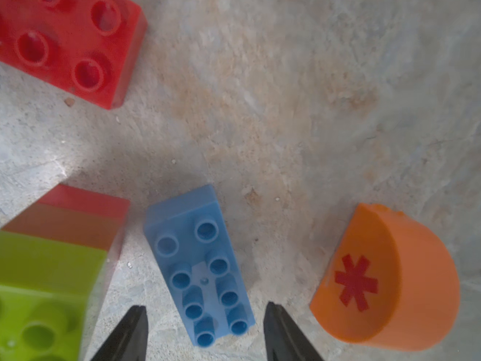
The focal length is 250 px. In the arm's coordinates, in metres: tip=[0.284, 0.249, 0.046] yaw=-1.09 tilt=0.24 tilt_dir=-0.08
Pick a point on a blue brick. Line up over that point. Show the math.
Blue brick: pixel (198, 265)
Where the gripper would land: (203, 296)
Gap right in the picture ≈ -0.002 m
Gap up in the picture ≈ 0.013 m
Picture right, in the arm's axes = (cos(yaw), sin(yaw)) = (cos(-1.09), sin(-1.09)) = (0.462, -0.887)
Picture up, in the arm's axes = (-sin(yaw), cos(yaw)) = (0.887, 0.462)
Move = gap right × picture right + gap up × picture up = -0.002 × (0.462, -0.887) + 0.013 × (0.887, 0.462) = (0.011, 0.008) m
New position = tip + move = (0.284, 0.249) + (0.011, 0.008) = (0.295, 0.257) m
Length of the move = √(0.011² + 0.008²) = 0.014 m
Already lined up (within 0.02 m)? 0.014 < 0.02, so yes
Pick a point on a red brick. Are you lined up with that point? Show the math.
Red brick: pixel (17, 15)
Where the gripper would land: (203, 296)
Gap right in the picture ≈ -0.057 m
Gap up in the picture ≈ 0.098 m
Picture right, in the arm's axes = (cos(yaw), sin(yaw)) = (cos(-1.09), sin(-1.09)) = (0.462, -0.887)
Picture up, in the arm's axes = (-sin(yaw), cos(yaw)) = (0.887, 0.462)
Move = gap right × picture right + gap up × picture up = -0.057 × (0.462, -0.887) + 0.098 × (0.887, 0.462) = (0.061, 0.096) m
New position = tip + move = (0.284, 0.249) + (0.061, 0.096) = (0.345, 0.345) m
Length of the move = √(0.061² + 0.096²) = 0.114 m
Lined up (within 0.02 m)? 0.114 ≥ 0.02, so no
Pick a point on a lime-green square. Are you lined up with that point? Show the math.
Lime-green square: pixel (17, 303)
Where the gripper would land: (203, 296)
Gap right in the picture ≈ -0.049 m
Gap up in the picture ≈ 0.031 m (measured in the arm's xy plane; from this camera angle, the point appears below the landing spot)
Picture right, in the arm's axes = (cos(yaw), sin(yaw)) = (cos(-1.09), sin(-1.09)) = (0.462, -0.887)
Picture up, in the arm's axes = (-sin(yaw), cos(yaw)) = (0.887, 0.462)
Move = gap right × picture right + gap up × picture up = -0.049 × (0.462, -0.887) + 0.031 × (0.887, 0.462) = (0.005, 0.058) m
New position = tip + move = (0.284, 0.249) + (0.005, 0.058) = (0.289, 0.307) m
Length of the move = √(0.005² + 0.058²) = 0.058 m
Lined up (within 0.02 m)? 0.058 ≥ 0.02, so no
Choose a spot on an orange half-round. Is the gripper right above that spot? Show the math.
Orange half-round: pixel (396, 284)
Where the gripper would land: (203, 296)
Gap right in the picture ≈ 0.079 m
Gap up in the picture ≈ 0.007 m
Picture right, in the arm's axes = (cos(yaw), sin(yaw)) = (cos(-1.09), sin(-1.09)) = (0.462, -0.887)
Picture up, in the arm's axes = (-sin(yaw), cos(yaw)) = (0.887, 0.462)
Move = gap right × picture right + gap up × picture up = 0.079 × (0.462, -0.887) + 0.007 × (0.887, 0.462) = (0.043, -0.067) m
New position = tip + move = (0.284, 0.249) + (0.043, -0.067) = (0.327, 0.182) m
Length of the move = √(0.043² + (-0.067)²) = 0.080 m
Lined up (within 0.02 m)? 0.080 ≥ 0.02, so no
